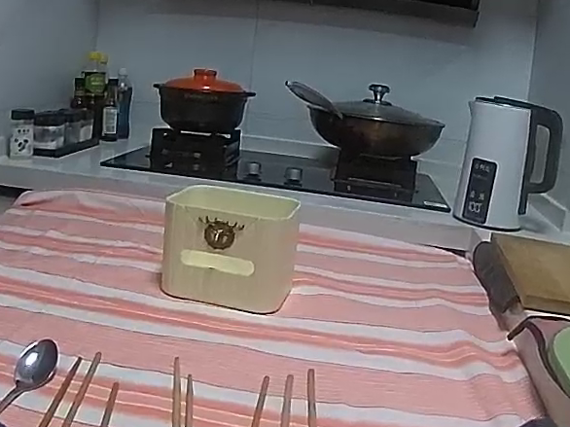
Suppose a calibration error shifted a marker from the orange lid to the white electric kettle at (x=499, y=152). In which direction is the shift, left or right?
right
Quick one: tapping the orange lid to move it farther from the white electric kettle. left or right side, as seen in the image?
right
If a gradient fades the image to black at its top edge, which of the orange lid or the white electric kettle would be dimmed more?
the orange lid
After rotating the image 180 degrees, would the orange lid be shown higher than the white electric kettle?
no
